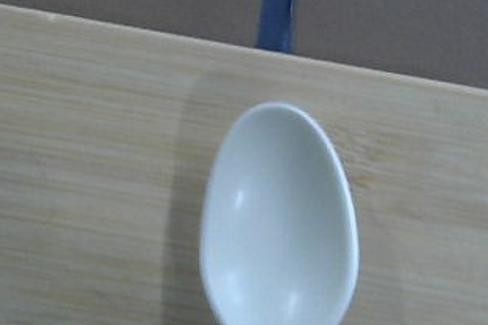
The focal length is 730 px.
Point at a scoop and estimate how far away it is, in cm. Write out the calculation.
Pixel: (278, 248)
Opposite edges: (204, 288), (354, 288)
Apparent span = 354 − 204 = 150 px
True span ≈ 3.2 cm
Depth = focal length × true span / apparent span = 730 × 3.2 / 150 = 15.6 cm
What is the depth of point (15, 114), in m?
0.18
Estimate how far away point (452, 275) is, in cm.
17.4
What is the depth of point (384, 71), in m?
0.18
